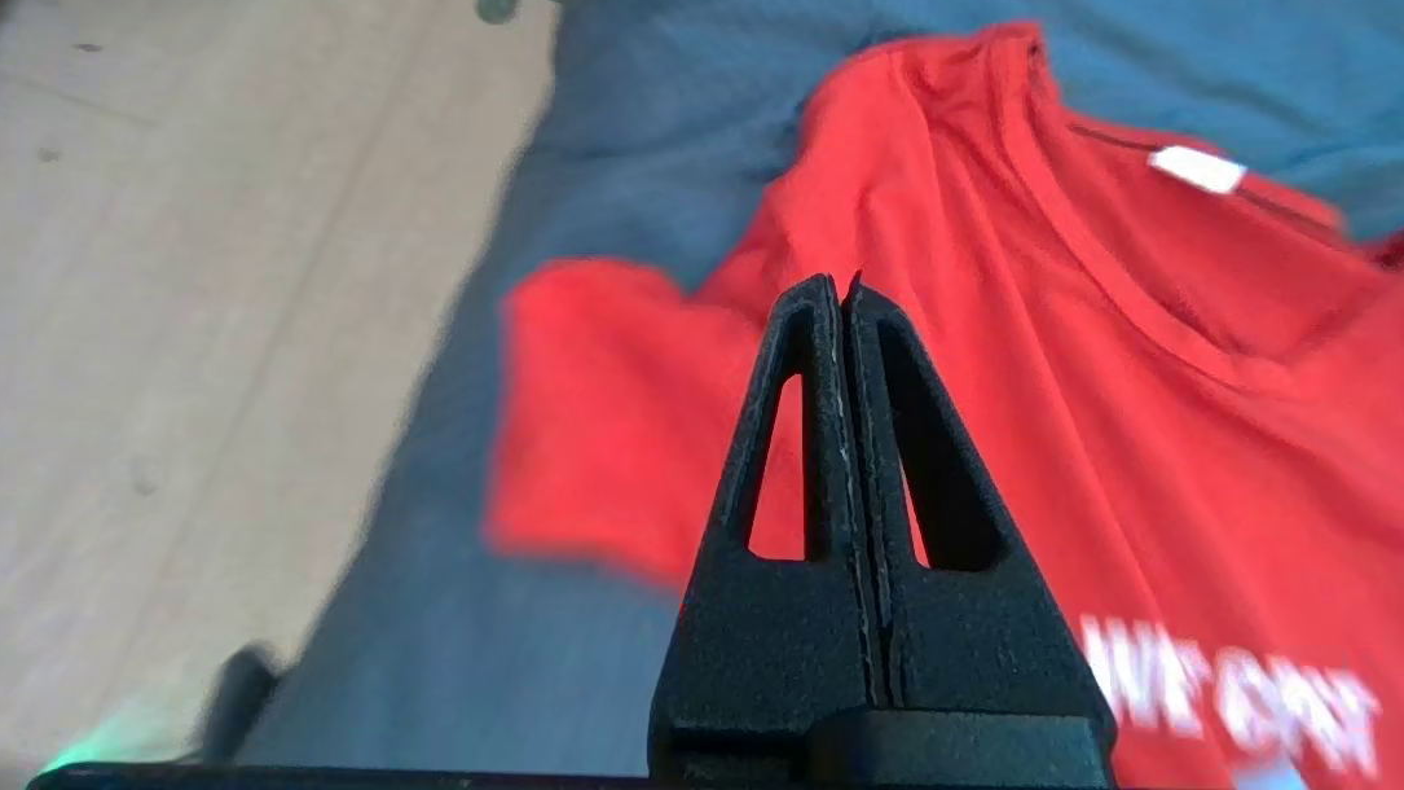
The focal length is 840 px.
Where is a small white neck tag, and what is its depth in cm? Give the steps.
Pixel: (1198, 171)
Edges: (1151, 153), (1239, 182)
Apparent span = √((1239 - 1151)² + (182 - 153)²) = 93 px
Real span ≈ 3.5 cm
Depth = focal length · real span / apparent span = 840 · 3.5 / 93 = 31.6 cm
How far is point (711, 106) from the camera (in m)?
0.315
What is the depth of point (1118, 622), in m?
0.279
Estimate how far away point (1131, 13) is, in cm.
35.4
